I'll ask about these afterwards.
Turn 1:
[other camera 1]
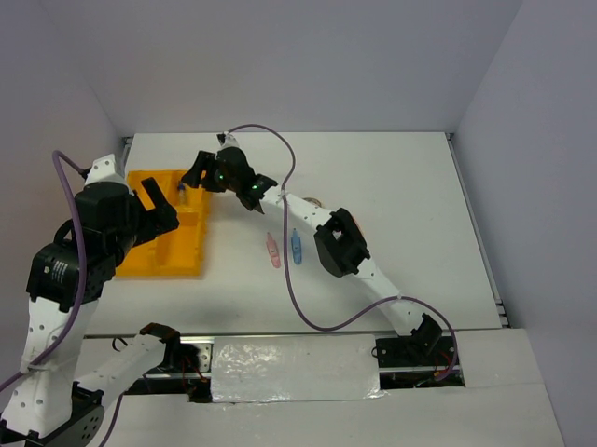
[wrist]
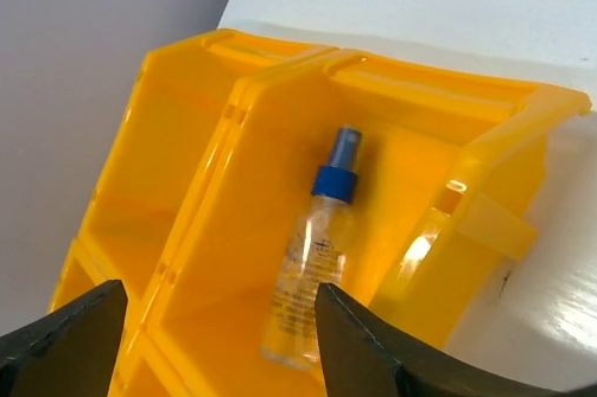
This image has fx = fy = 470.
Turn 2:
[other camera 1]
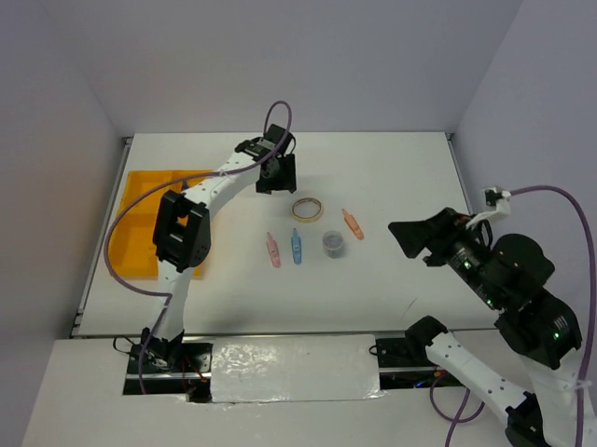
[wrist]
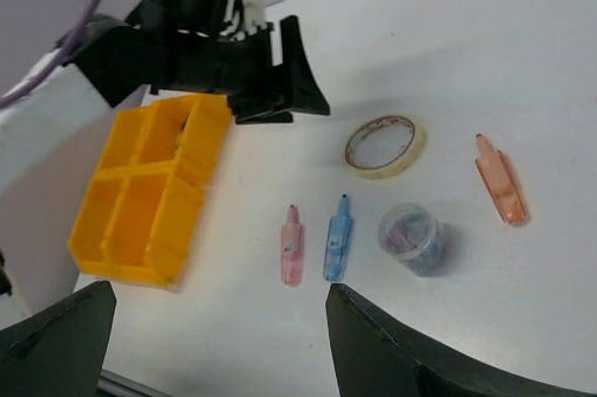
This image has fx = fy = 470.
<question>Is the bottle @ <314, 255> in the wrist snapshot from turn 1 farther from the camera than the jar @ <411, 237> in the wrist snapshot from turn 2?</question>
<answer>no</answer>
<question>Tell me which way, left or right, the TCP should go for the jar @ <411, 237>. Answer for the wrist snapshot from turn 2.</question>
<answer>right</answer>
